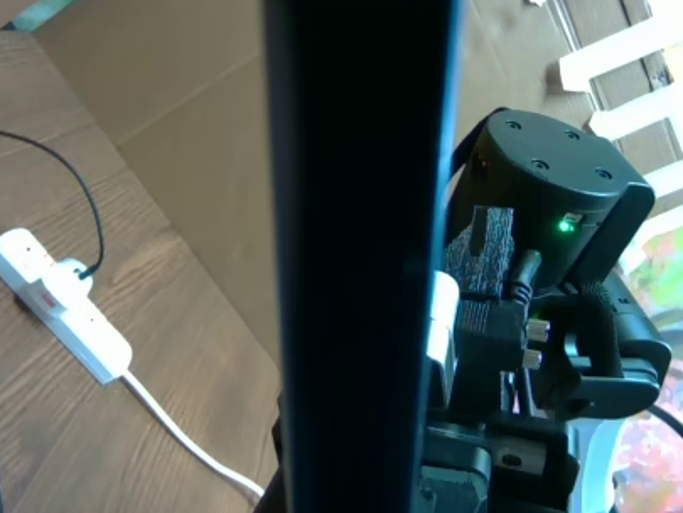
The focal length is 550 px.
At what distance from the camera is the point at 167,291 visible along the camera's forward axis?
885 mm

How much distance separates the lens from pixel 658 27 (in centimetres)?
87.0

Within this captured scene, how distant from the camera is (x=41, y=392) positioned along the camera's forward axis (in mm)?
578

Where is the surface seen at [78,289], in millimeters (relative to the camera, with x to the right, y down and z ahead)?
(-297, 38, 621)

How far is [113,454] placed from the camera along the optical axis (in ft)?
2.045

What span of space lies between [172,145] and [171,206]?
0.358 feet

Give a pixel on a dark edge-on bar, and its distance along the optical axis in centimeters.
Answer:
(358, 225), 4.8 centimeters

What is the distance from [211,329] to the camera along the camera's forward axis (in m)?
0.944

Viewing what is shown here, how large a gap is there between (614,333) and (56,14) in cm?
96.8

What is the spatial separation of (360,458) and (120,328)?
2.453 feet

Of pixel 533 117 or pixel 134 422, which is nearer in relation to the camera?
pixel 533 117

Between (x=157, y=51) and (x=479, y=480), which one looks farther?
(x=157, y=51)

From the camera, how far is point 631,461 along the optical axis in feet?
3.927

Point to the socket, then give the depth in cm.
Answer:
(63, 296), 60.2 cm

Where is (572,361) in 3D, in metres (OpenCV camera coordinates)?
(0.104, 0.048, 0.243)

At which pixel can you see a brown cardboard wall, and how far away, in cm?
(198, 73), 92.1 cm

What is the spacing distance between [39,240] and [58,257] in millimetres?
30

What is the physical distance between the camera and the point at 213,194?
0.989 meters

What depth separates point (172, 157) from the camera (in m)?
0.967

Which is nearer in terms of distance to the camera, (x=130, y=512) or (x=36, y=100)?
(x=130, y=512)
